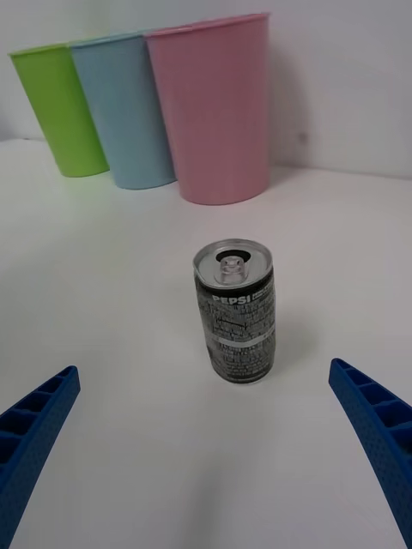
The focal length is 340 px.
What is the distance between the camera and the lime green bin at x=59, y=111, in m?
Looks like 0.607m.

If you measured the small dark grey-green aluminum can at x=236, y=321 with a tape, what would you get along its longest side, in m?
I'd say 0.112m.

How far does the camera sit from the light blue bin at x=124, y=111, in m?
Roughly 0.508m.

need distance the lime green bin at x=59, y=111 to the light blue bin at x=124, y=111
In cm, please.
It comes to 18.0cm.

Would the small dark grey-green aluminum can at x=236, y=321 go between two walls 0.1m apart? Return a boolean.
true

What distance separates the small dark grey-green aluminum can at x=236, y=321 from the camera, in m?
About 0.221m.

